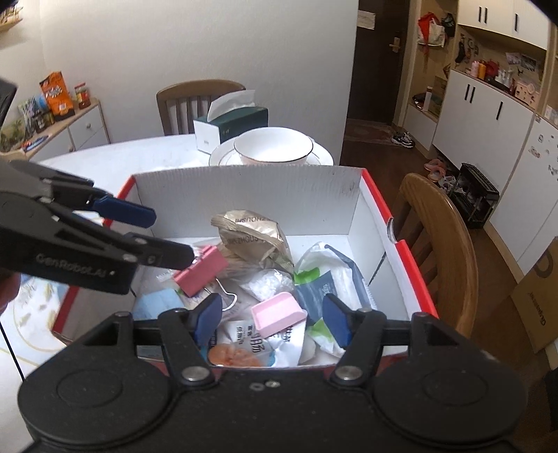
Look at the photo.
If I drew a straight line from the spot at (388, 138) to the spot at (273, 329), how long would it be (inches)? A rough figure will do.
It's about 108 in.
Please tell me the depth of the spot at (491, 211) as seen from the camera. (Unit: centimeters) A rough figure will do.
138 cm or so.
